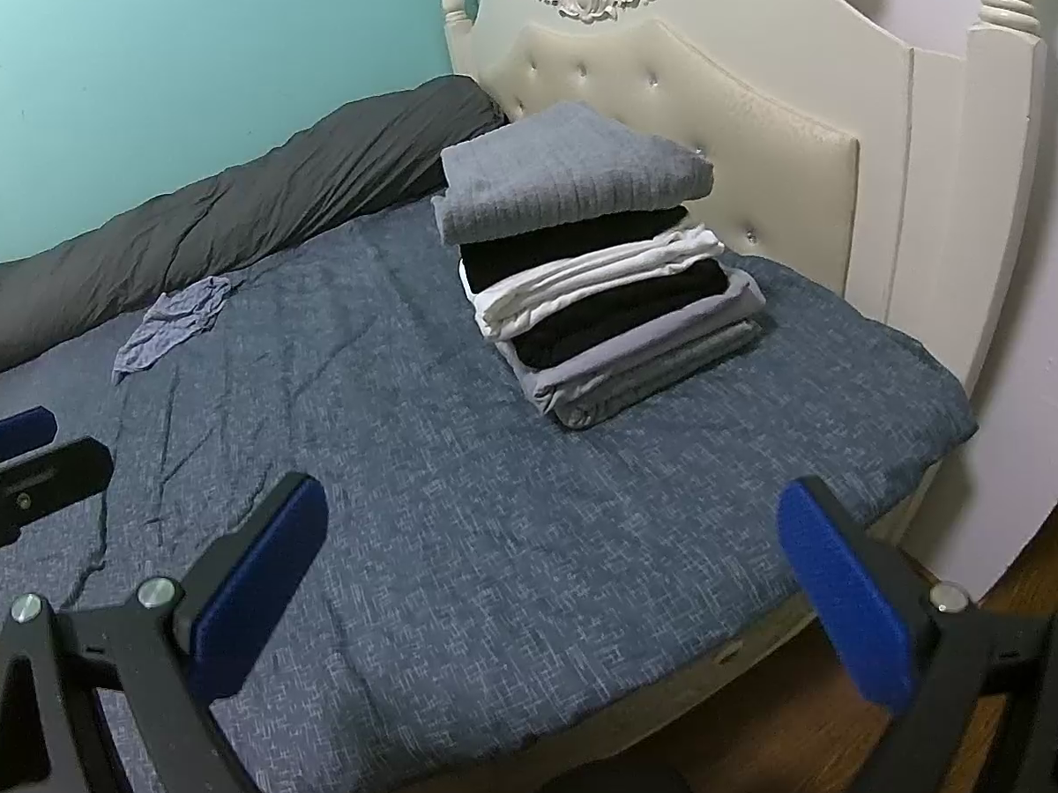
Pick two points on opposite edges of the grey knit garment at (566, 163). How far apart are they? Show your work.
Physical span ≈ 21.4 cm
Edge pixels: (447, 185), (676, 143)
Apparent span = √((676 - 447)² + (185 - 143)²) = 233 px
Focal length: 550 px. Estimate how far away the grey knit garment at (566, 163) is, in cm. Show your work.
Depth = focal length × physical span / apparent span = 550 × 21.4 / 233 = 50.5 cm
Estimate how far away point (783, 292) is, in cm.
61.3
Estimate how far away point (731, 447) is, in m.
0.466
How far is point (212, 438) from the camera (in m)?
0.623
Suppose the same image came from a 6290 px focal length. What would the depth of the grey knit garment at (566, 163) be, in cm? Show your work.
Depth = focal length × physical span / apparent span = 6290 × 21.4 / 233 = 577.7 cm
